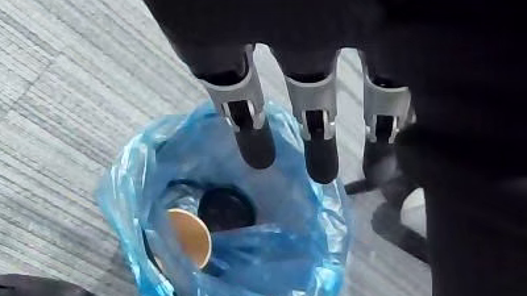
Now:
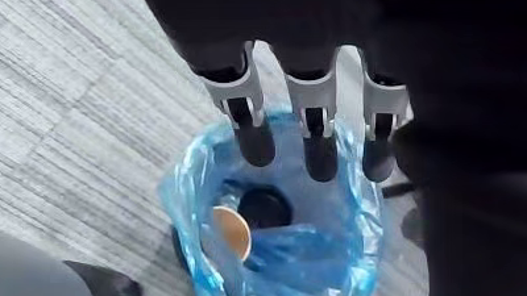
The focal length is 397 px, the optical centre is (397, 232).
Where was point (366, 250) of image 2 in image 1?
[331, 249]
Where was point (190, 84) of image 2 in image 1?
[139, 82]
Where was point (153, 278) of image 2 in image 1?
[109, 288]
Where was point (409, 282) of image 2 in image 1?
[381, 278]
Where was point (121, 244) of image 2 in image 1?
[72, 253]
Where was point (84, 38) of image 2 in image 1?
[20, 35]
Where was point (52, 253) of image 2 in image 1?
out of view
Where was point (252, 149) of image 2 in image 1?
on the gripper
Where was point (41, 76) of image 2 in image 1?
out of view
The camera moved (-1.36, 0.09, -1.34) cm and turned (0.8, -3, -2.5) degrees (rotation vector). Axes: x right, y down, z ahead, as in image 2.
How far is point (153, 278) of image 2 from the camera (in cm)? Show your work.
Match in image 1: (109, 288)
Lens distortion: small
Corrected for the turn = (109, 288) rotated by (-0.8, 3, 2.5) degrees = (137, 280)
Shift in x = 137 − 153 = -16 px
Pixels from centre = 137 − 397 = -260 px
Depth = (focal length × move right − pixels from centre × move ahead) / shift = (397 × (-1.36) − (-260) × (-1.34)) / (-16) = (-539.92 − 348.4) / (-16) = -888.32 / (-16) = 55.5 cm
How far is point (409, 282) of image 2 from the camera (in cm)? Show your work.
Match in image 1: (381, 278)
Lens distortion: small
Corrected for the turn = (381, 278) rotated by (-0.8, 3, 2.5) degrees = (400, 283)
Shift in x = 400 − 409 = -9 px, too small to triangulate
Depth by eye ≈ 81.0 cm
